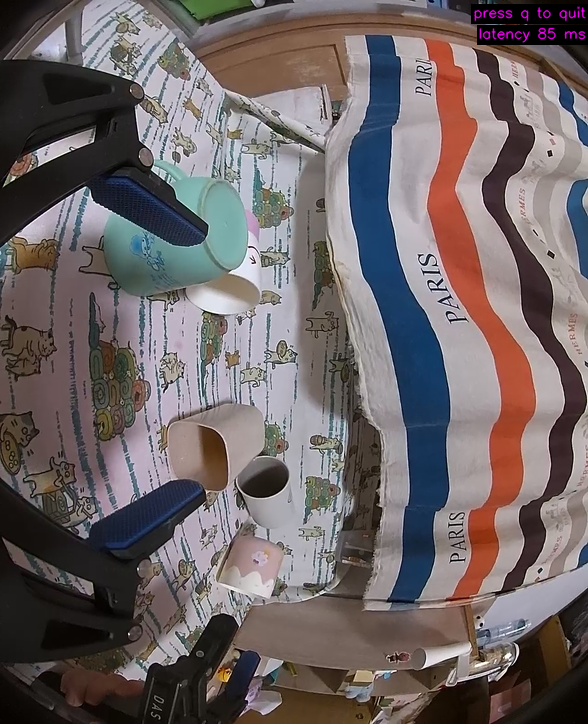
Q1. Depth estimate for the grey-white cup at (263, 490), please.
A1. 43.2 centimeters

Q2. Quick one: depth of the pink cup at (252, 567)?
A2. 31.5 centimeters

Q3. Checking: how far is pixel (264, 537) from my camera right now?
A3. 46.8 centimeters

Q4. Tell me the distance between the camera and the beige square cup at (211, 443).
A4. 30.8 centimeters

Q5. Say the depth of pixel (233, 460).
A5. 25.0 centimeters

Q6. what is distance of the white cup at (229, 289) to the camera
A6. 30.0 centimeters

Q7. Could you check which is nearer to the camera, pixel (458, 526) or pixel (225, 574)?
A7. pixel (225, 574)

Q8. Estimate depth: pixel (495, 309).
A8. 33.0 centimeters

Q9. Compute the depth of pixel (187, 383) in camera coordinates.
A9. 28.4 centimeters

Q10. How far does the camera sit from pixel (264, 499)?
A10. 35.5 centimeters

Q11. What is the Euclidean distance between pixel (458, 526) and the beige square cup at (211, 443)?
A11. 50.2 centimeters

